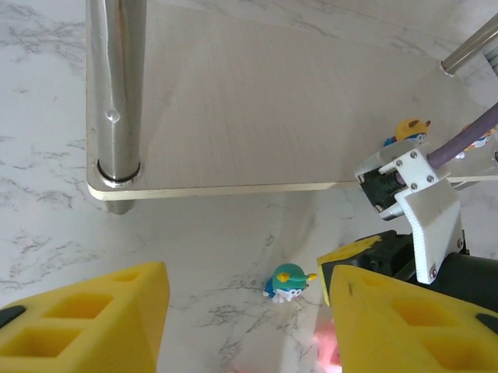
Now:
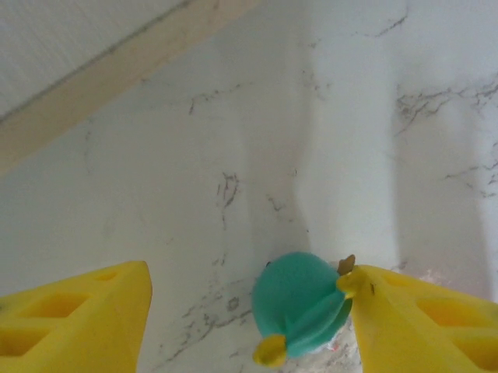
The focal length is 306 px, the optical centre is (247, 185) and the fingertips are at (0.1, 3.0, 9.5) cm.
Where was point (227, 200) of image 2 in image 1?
[267, 244]
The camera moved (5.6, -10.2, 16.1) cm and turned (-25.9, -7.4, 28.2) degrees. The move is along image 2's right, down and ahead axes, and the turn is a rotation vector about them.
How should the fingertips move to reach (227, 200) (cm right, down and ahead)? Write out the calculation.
In image 1: (267, 244)
Lens distortion: small
With the camera's turn undone = (267, 244) rotated by (25.9, 7.4, -28.2) degrees = (299, 81)
Parallax in y = 81 − 200 = -119 px
Pixels from centre = 81 − 185 = -104 px
Depth = (focal length × move down − pixels from centre × move ahead) ÷ parallax = (306 × (-10.2) − (-104) × 16.1) ÷ (-119) = (-3121.2 − (-1674.4)) ÷ (-119) = -1446.8 ÷ (-119) = 12.2 cm
Right of the camera = (x − centre x) × depth ÷ focal length = (227 − 247) × 12.2 ÷ 306 = -0.8 cm
Down from the camera = (y − centre y) × depth ÷ focal length = (200 − 185) × 12.2 ÷ 306 = 0.6 cm
From the fingertips = (right, down, depth) − fingertips = (-0.8, 0.6, 12.2) − (0.1, 3.0, 9.5) = (-0.9, -2.4, 2.7) cm
Between the fingers? no
